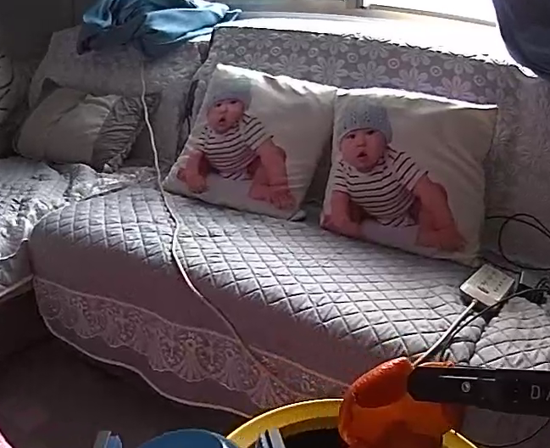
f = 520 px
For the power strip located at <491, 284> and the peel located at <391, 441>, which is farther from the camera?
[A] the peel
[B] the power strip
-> B
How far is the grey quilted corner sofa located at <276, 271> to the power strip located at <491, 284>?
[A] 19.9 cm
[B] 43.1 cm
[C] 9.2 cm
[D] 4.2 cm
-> B
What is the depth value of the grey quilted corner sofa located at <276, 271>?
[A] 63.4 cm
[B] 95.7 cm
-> B
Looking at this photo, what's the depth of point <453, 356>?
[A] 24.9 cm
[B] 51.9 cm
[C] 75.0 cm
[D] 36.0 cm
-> C
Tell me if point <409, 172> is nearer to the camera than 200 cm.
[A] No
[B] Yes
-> B
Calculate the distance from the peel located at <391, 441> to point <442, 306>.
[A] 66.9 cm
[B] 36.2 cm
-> A
